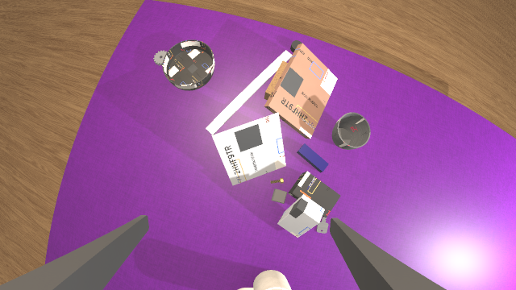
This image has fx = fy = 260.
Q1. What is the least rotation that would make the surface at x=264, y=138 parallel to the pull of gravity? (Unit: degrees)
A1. 34

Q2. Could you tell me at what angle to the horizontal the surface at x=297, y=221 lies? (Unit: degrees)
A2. 55

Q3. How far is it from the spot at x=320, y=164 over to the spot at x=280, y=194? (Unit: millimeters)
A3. 101

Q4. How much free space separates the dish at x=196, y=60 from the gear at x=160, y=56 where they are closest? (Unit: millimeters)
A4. 8

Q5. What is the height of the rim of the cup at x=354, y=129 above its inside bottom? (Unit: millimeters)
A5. 68

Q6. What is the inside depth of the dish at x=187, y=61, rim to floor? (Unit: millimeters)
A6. 33

